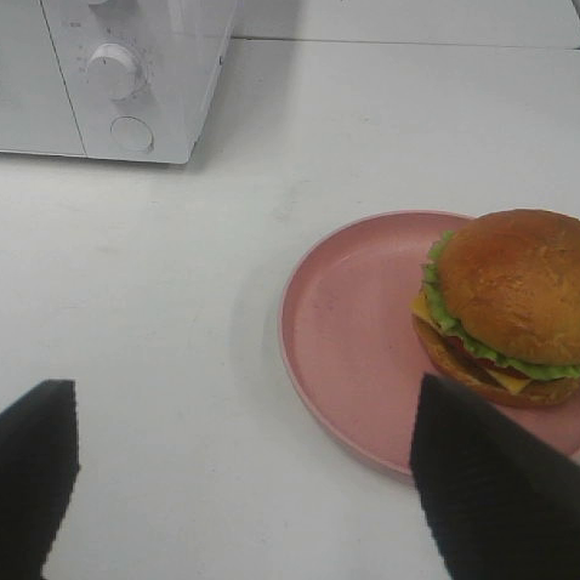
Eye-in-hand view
Q1. How far apart sideways are the gripper tips and the white microwave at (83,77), and in what direction?
[a] left by 118 mm
[b] right by 118 mm
A1. a

Q2. How far must you still advance to be level with the burger?
[a] 192 mm
[b] 133 mm
[c] 93 mm
[d] 65 mm
A2. a

Q3. Is the white microwave still farther away than 600 mm along the line the tool tip is pointing?
[a] No
[b] Yes
A3. a

Q4. Can you tell me the distance from the gripper's fingers to the round pink plate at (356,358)?
[a] 209 mm
[b] 299 mm
[c] 426 mm
A4. b

Q5. State the lateral offset of the round button at (131,131) with respect to the gripper tips.
[a] left by 86 mm
[b] right by 86 mm
A5. a

Q6. quick check: the burger left or right of the tool tip
[a] left
[b] right
A6. b

Q7. How far is the round button at (131,131) beyond where the jaws currently end, along the gripper axis?
[a] 56 mm
[b] 417 mm
[c] 109 mm
[d] 213 mm
A7. b

